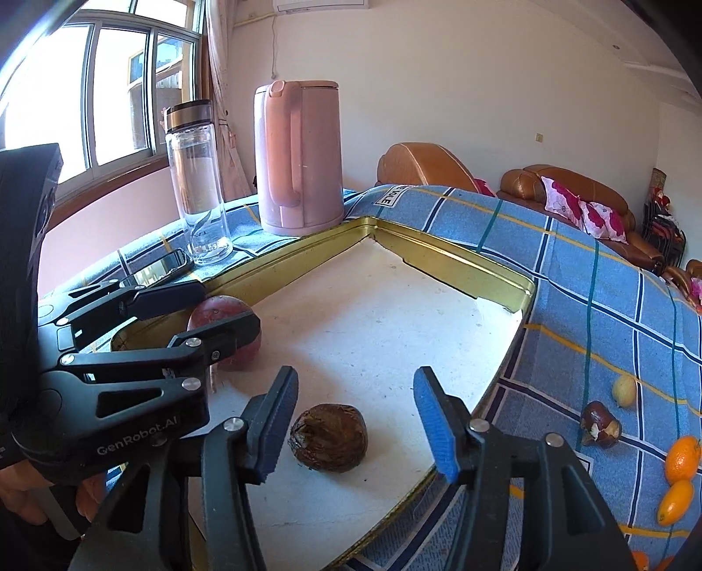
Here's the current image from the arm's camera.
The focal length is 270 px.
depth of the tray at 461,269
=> About 24.4 centimetres from the camera.
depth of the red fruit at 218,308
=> About 15.2 centimetres from the camera.
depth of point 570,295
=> About 23.5 centimetres from the camera.
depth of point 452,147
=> About 204.2 centimetres from the camera.
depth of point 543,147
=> About 187.8 centimetres from the camera.
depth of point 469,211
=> About 33.0 centimetres from the camera.
